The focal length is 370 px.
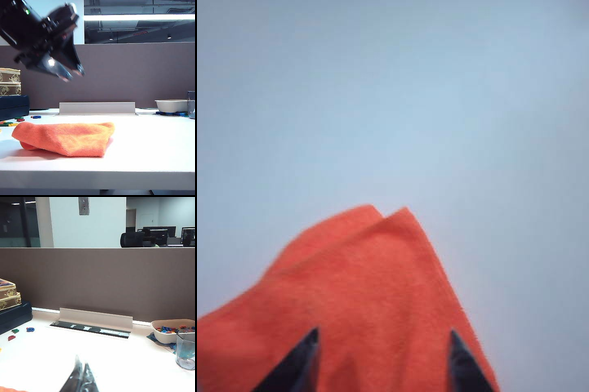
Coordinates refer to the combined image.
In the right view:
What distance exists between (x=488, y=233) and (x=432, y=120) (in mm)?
101

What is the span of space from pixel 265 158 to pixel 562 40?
1.013 ft

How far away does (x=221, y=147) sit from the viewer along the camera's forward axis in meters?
0.260

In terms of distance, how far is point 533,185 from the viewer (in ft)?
0.953

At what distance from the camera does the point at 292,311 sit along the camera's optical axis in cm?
20.0

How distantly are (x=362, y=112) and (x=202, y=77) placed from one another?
0.116 metres

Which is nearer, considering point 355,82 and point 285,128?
point 285,128

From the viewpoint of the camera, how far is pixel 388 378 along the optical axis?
18.9 centimetres

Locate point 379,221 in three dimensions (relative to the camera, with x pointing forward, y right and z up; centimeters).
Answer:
(22.9, -0.8, -1.6)

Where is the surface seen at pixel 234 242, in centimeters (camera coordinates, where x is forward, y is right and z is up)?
(23.7, -9.7, -2.8)

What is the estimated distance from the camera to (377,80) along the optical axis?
30.6 centimetres

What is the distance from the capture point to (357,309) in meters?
0.202

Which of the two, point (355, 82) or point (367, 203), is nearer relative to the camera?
point (367, 203)

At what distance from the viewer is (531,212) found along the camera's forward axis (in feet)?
0.919

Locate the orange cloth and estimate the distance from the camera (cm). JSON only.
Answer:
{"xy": [356, 303], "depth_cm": 20.4}

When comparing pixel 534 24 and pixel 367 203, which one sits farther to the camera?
pixel 534 24

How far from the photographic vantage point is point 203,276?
227 mm

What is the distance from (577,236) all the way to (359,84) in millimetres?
210
